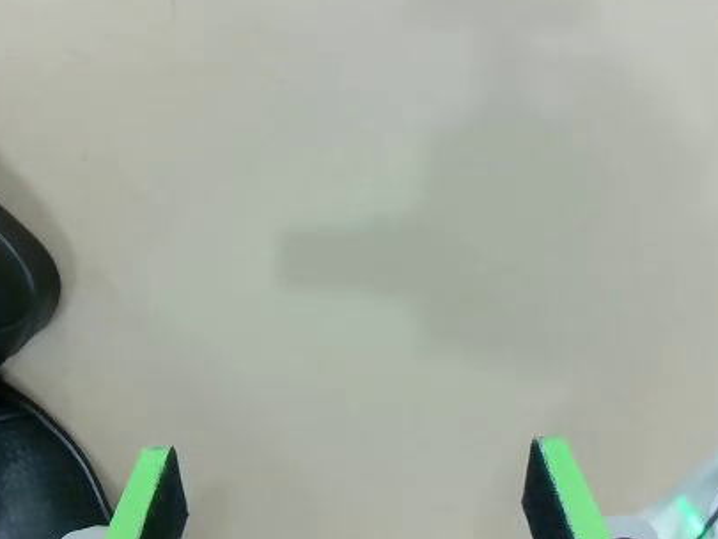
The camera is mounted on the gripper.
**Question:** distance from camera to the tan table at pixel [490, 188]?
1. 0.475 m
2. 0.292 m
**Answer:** 2

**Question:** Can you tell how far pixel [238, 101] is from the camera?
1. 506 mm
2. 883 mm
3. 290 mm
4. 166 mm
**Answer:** 3

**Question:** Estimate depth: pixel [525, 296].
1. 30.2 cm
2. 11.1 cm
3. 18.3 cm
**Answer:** 1

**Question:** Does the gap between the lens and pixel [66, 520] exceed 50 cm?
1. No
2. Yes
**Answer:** 1

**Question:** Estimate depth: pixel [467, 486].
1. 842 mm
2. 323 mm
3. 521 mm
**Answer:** 2

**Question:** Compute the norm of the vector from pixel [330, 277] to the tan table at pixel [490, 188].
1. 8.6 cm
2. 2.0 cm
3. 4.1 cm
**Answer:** 1

